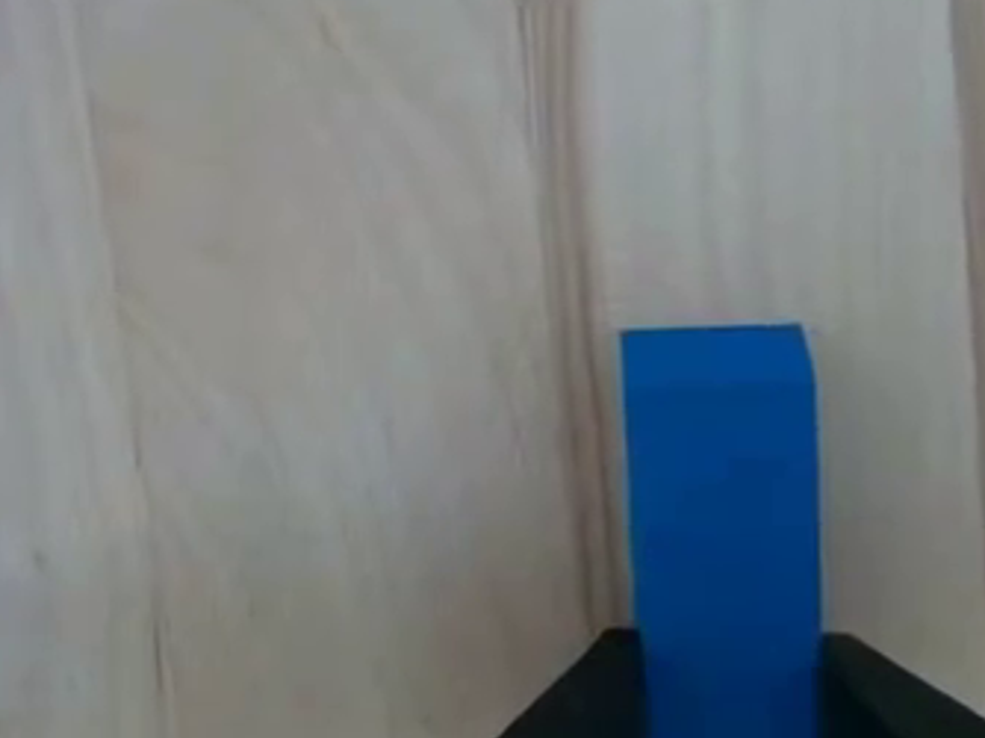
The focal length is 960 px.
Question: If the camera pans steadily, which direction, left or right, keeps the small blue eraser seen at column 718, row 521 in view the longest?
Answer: right

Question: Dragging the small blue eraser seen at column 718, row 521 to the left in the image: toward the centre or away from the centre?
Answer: toward the centre

